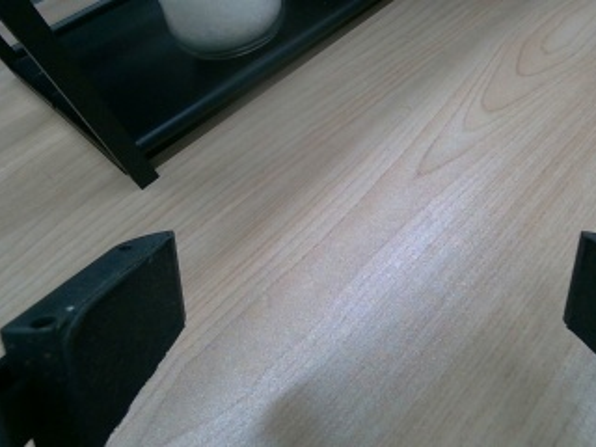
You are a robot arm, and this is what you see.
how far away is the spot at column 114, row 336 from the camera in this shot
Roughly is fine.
0.07 m.
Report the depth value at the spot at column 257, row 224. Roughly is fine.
0.16 m.
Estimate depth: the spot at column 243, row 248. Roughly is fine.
0.15 m.
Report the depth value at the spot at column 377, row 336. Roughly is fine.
0.12 m.
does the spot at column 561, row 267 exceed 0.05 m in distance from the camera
Yep.
